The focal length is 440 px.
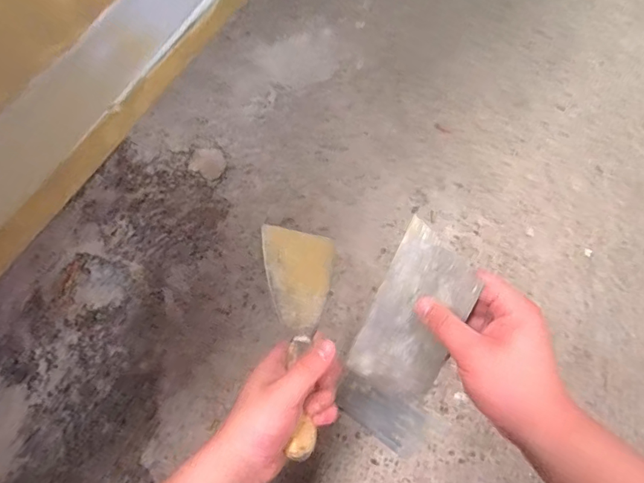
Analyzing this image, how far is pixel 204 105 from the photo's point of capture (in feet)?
2.335

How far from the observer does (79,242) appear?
68.0 cm

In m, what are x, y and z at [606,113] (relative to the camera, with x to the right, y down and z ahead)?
(0.451, -0.203, 0.688)

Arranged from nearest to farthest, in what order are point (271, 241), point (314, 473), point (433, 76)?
point (271, 241), point (314, 473), point (433, 76)

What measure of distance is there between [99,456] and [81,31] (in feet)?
1.771

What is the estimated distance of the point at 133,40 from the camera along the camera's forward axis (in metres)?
0.375

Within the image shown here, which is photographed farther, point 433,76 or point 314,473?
point 433,76

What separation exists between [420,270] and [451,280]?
0.026 metres

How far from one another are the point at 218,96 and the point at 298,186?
0.201 meters

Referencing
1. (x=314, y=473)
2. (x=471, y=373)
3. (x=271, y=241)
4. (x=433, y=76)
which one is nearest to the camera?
(x=471, y=373)

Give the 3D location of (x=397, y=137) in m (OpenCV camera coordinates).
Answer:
(0.119, -0.163, 0.691)

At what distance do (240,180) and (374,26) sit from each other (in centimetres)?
34.4

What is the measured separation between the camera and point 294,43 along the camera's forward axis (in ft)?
2.427

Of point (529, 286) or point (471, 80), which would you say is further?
point (471, 80)

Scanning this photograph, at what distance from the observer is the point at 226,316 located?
2.086 ft

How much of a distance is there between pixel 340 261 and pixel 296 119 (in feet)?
0.793

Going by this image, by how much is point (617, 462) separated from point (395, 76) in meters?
0.598

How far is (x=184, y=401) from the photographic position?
2.014 feet

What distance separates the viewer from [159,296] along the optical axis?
65.1cm

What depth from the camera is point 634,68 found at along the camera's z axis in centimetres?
70.5

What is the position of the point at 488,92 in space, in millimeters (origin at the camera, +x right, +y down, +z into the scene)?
(269, -240, 704)

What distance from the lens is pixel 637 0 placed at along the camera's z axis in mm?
737

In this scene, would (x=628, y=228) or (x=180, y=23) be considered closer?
(x=180, y=23)
